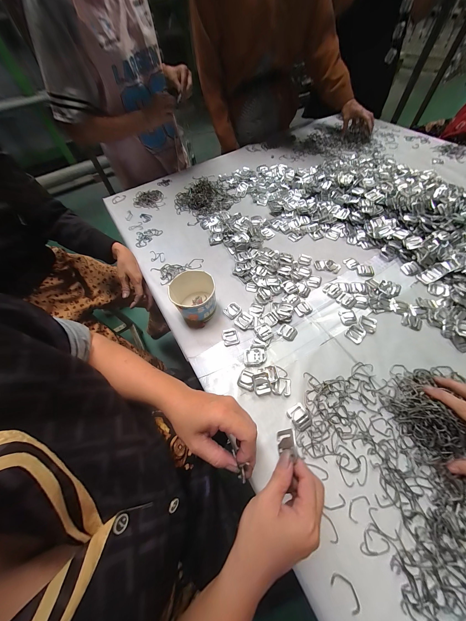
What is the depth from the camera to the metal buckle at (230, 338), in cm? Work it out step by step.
Edge pixels: (227, 329), (233, 345)
True span across the view ≈ 3.6 cm
Span in pixels = √((233 - 227)² + (345 - 329)²) = 17 px
Focal length ≈ 210 px
Depth = focal length · true span / span in pixels = 210 · 3.6 / 17 = 44.5 cm
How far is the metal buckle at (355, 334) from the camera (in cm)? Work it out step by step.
Edge pixels: (347, 328), (363, 339)
True span across the view ≈ 3.7 cm
Span in pixels = √((363 - 347)² + (339 - 328)²) = 19 px
Depth = focal length · true span / span in pixels = 210 · 3.7 / 19 = 40.9 cm
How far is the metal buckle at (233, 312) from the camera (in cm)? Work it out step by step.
Edge pixels: (227, 317), (239, 305)
True span across the view ≈ 3.6 cm
Span in pixels = √((239 - 227)² + (317 - 305)²) = 17 px
Depth = focal length · true span / span in pixels = 210 · 3.6 / 17 = 44.5 cm
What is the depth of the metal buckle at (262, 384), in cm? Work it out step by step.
Edge pixels: (260, 372), (264, 395)
True span across the view ≈ 4.1 cm
Span in pixels = √((264 - 260)² + (395 - 372)²) = 23 px
Depth = focal length · true span / span in pixels = 210 · 4.1 / 23 = 37.4 cm
